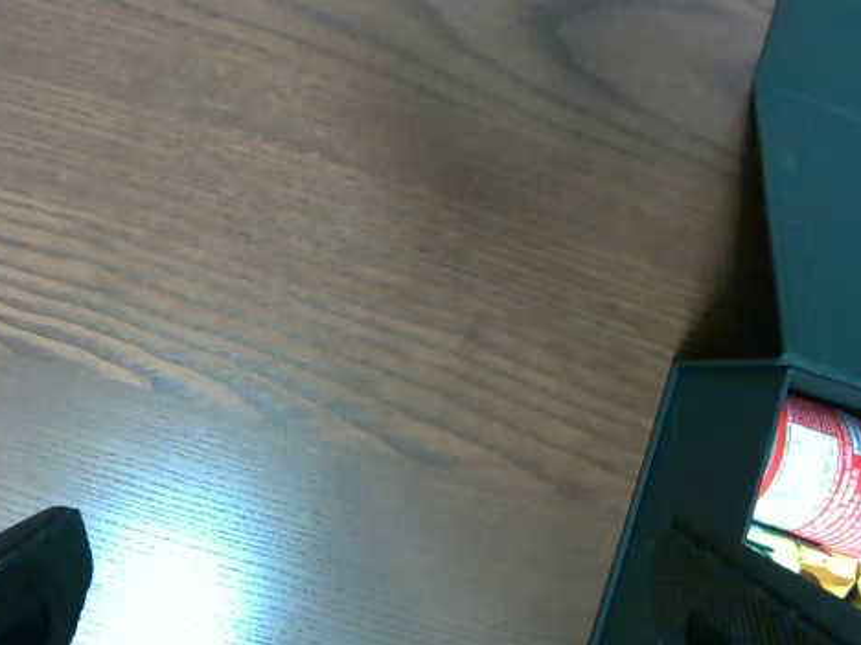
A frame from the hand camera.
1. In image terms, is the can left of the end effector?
No.
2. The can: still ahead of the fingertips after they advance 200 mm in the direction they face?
No.
